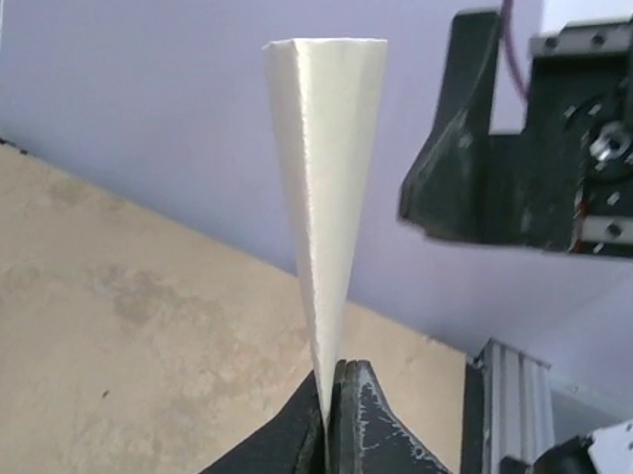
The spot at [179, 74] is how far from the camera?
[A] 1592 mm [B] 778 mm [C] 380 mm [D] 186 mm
[B]

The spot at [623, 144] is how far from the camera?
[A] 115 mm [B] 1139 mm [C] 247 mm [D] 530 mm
[C]

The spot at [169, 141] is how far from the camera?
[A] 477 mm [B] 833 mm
[B]

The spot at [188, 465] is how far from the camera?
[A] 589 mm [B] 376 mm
[A]

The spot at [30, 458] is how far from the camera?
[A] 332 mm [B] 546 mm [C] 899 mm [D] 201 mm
[B]

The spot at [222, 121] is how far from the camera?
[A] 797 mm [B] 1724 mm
[A]

